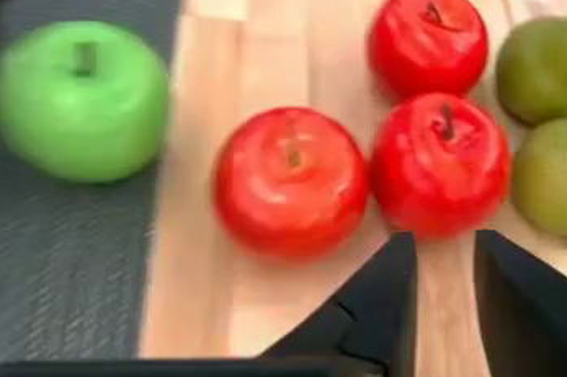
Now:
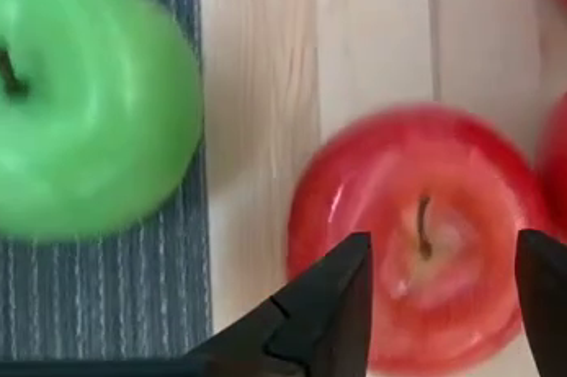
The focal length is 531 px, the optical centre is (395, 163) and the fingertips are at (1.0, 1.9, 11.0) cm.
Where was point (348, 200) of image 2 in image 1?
[250, 141]
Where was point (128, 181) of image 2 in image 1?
[125, 131]
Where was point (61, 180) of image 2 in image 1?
[92, 114]
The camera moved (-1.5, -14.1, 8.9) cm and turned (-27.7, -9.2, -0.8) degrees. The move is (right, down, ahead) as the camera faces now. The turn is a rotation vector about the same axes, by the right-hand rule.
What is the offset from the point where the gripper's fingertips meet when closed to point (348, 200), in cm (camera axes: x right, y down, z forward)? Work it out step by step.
Match in image 1: (250, 141)
Lens distortion: small
Without the rotation = (250, 141) rotated by (27.7, 9.2, 0.8) degrees = (328, -141)
Parallax in y = -141 - 200 = -341 px
Pixels from centre = -141 - 163 = -304 px
Depth = (focal length · move down - pixels from centre · move ahead) / parallax = (531 · (-14.1) - (-304) · 8.9) / (-341) = (-7487.1 - (-2705.6)) / (-341) = -4781.5 / (-341) = 14.0 cm
Right of the camera = (x - centre x) · depth / focal length = (348 - 395) · 14.0 / 531 = -1.2 cm
Down from the camera = (y - centre y) · depth / focal length = (200 - 163) · 14.0 / 531 = 1.0 cm
Offset = (right, down, depth) - fingertips = (-1.2, 1.0, 14.0) - (1.0, 1.9, 11.0) = (-2.2, -0.9, 3.0) cm
If I closed now, would that point be between the fingertips? no
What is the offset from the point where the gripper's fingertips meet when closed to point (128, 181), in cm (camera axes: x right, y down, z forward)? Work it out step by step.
Match in image 1: (125, 131)
Lens distortion: small
Without the rotation = (125, 131) rotated by (27.7, 9.2, 0.8) degrees = (195, -149)
Parallax in y = -149 - 181 = -330 px
Pixels from centre = -149 - 163 = -312 px
Depth = (focal length · move down - pixels from centre · move ahead) / parallax = (531 · (-14.1) - (-312) · 8.9) / (-330) = (-7487.1 - (-2776.8)) / (-330) = -4710.3 / (-330) = 14.3 cm
Right of the camera = (x - centre x) · depth / focal length = (128 - 395) · 14.3 / 531 = -7.2 cm
Down from the camera = (y - centre y) · depth / focal length = (181 - 163) · 14.3 / 531 = 0.5 cm
Offset = (right, down, depth) - fingertips = (-7.2, 0.5, 14.3) - (1.0, 1.9, 11.0) = (-8.2, -1.4, 3.3) cm
If I closed now, would that point be between the fingertips? no
